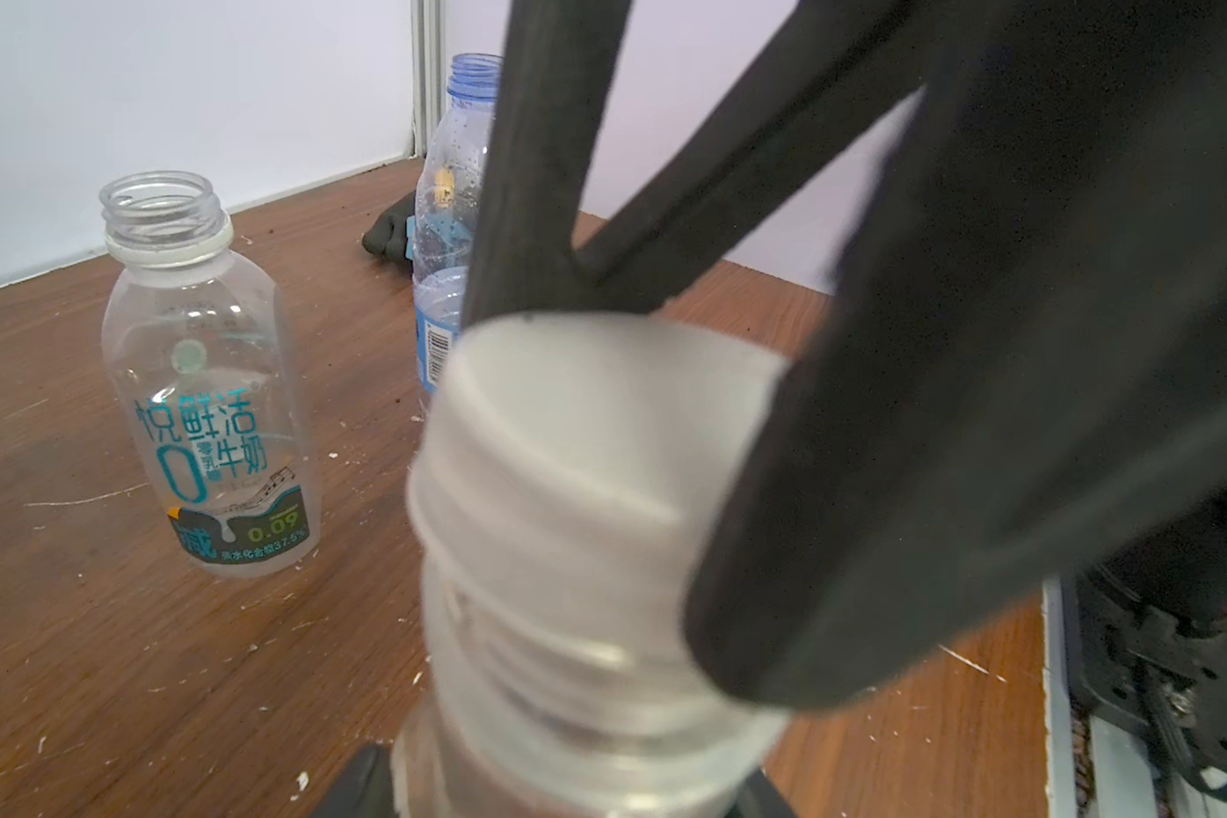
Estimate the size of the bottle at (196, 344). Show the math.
Real size ≈ 16.4 cm
Edges: (154, 171), (252, 576)
Apparent size = √((252 − 154)² + (576 − 171)²) = 417 px
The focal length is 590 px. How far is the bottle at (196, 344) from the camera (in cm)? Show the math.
Depth = focal length × real size ÷ apparent size = 590 × 16.4 ÷ 417 = 23.2 cm
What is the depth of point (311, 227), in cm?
57.4
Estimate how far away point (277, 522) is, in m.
0.270
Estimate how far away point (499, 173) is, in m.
0.061
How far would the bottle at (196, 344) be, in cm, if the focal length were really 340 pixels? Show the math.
Depth = focal length × real size ÷ apparent size = 340 × 16.4 ÷ 417 = 13.4 cm
